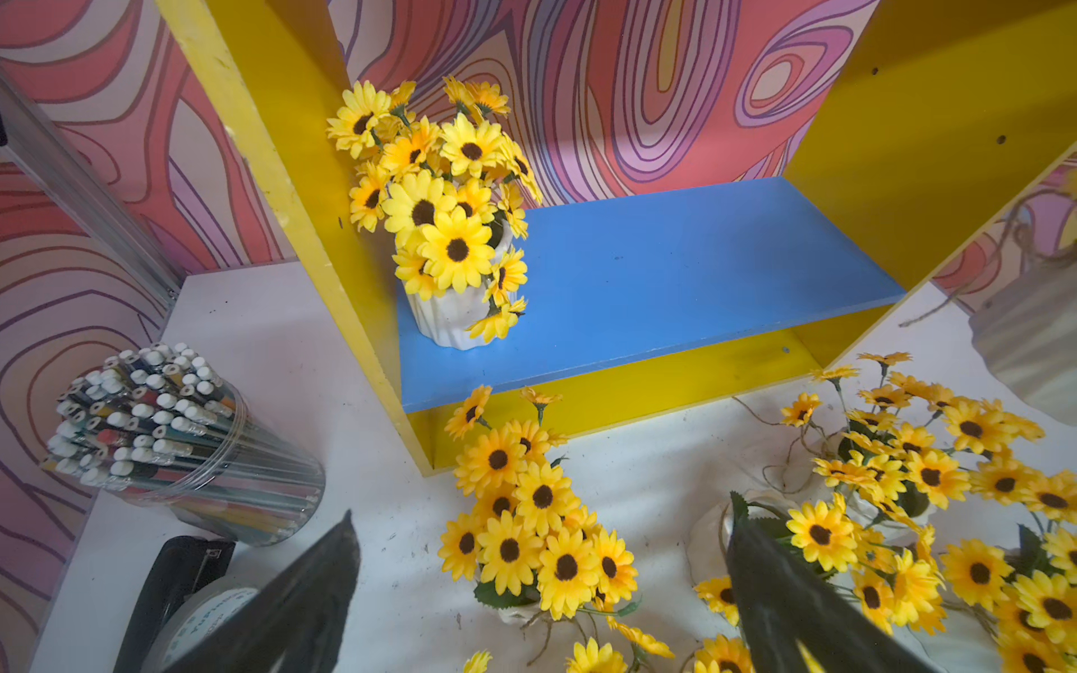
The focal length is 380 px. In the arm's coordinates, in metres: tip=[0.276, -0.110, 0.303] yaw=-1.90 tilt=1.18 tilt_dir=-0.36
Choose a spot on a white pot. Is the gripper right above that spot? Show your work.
White pot: pixel (446, 316)
Where the gripper would land: (515, 635)
Offset right in the image ≈ -0.062 m
Offset up in the image ≈ 0.165 m
Image right, in the arm's axes = (cos(yaw), sin(yaw)) = (cos(-1.90), sin(-1.90)) = (-0.323, -0.946)
Image up, in the arm's axes = (-sin(yaw), cos(yaw)) = (0.946, -0.323)
Move = offset right · image right + offset up · image up = -0.062 · (-0.323, -0.946) + 0.165 · (0.946, -0.323) = (0.176, 0.005) m
Target = tip + move = (0.276, -0.110) + (0.176, 0.005) = (0.452, -0.105) m
Length of the move = √(0.176² + 0.005²) = 0.176 m
Lined up (within 0.02 m)? 0.176 ≥ 0.02, so no
